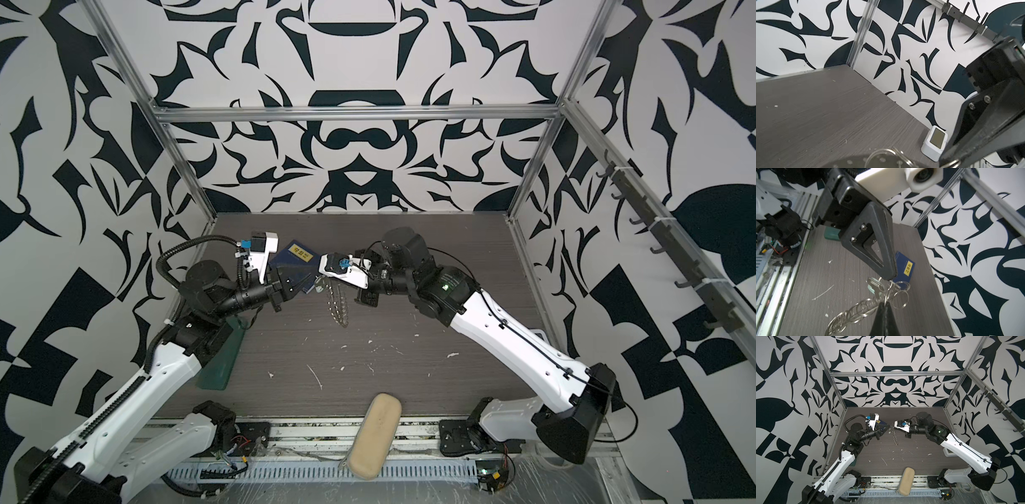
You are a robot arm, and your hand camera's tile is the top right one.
> I'd like to know the distance between the point at 998,11 and the point at 936,15. I need it in centimetres. Return JSON.
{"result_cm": 24.2}
> Find the distance between the point at 883,33 and the camera. I need it in centimetres. Return JSON.
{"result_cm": 85.8}
> Can you estimate how far the point at 1011,1 is from the point at 820,12 (centimetres)? Return JSON.
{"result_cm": 69.4}
> Range to the point at 1011,1 (centimetres)? Return JSON.
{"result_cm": 57.2}
